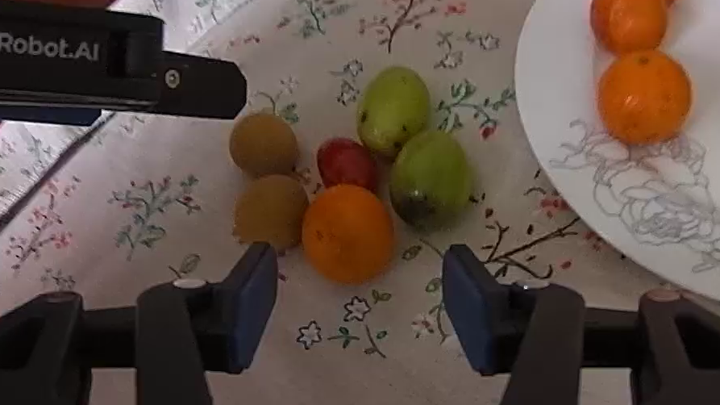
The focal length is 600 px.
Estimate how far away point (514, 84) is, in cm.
24.0
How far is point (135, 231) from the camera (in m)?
0.258
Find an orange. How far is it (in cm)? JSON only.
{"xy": [347, 230], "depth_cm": 19.2}
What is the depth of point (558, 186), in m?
0.187
